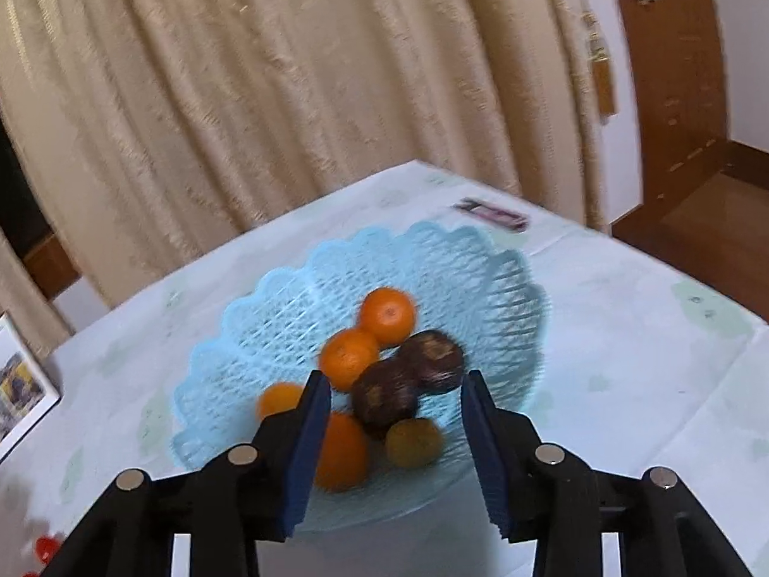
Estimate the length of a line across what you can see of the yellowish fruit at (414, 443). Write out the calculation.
Physical size: about 2.7 cm
Edges: (384, 443), (444, 443)
Size in the image = 444 - 384 = 60 px
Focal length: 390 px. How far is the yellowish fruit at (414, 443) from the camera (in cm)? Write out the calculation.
Depth = focal length * physical size / size in the image = 390 * 2.7 / 60 = 17.6 cm
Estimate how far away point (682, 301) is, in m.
0.197
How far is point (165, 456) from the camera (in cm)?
23.6
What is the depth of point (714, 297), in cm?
18.6
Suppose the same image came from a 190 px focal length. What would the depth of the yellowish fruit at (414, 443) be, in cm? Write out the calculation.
Depth = focal length * physical size / size in the image = 190 * 2.7 / 60 = 8.6 cm
